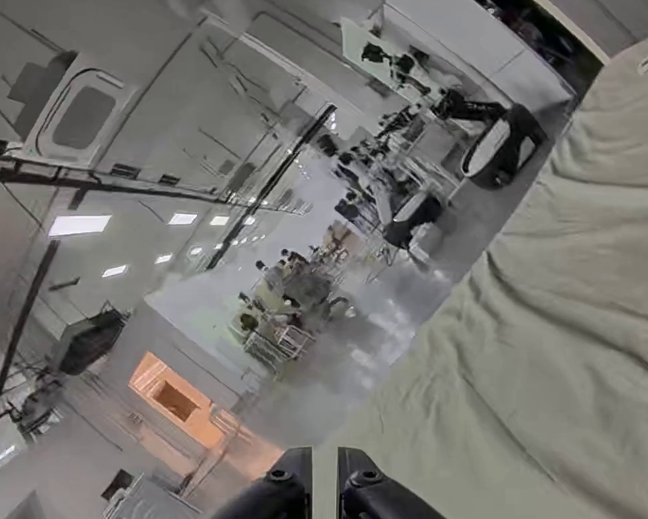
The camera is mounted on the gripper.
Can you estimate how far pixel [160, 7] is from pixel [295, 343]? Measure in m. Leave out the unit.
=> 5.68
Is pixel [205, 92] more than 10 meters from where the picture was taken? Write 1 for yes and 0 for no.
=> 0
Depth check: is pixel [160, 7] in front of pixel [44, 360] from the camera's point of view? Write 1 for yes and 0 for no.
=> 1
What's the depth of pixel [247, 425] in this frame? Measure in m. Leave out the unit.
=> 5.49
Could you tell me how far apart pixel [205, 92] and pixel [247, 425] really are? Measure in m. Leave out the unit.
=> 6.29
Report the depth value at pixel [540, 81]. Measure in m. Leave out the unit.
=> 2.45
